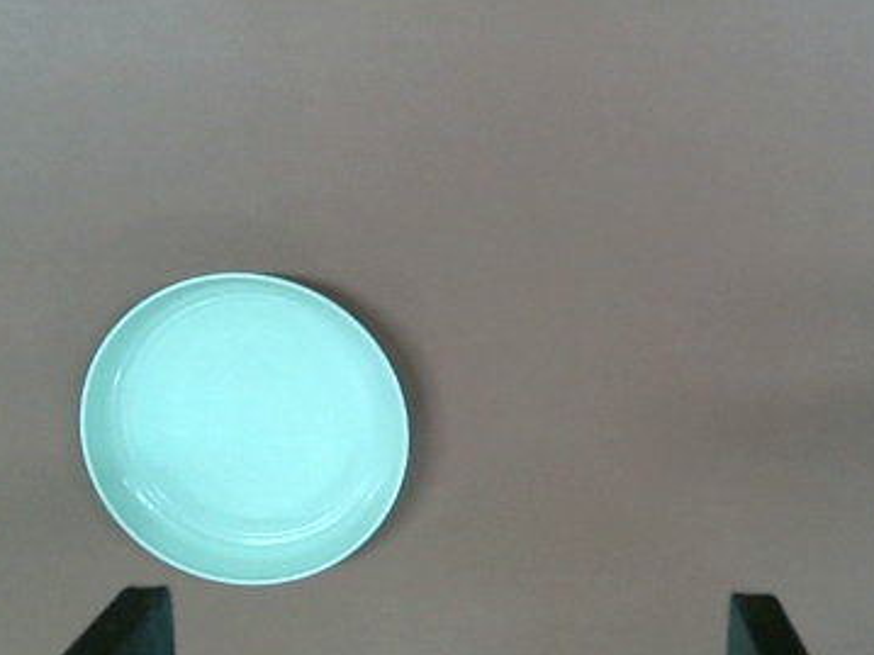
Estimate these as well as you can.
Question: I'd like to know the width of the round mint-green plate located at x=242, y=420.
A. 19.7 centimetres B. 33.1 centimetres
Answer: A

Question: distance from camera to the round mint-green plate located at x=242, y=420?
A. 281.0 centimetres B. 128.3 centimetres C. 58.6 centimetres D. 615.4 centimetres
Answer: C

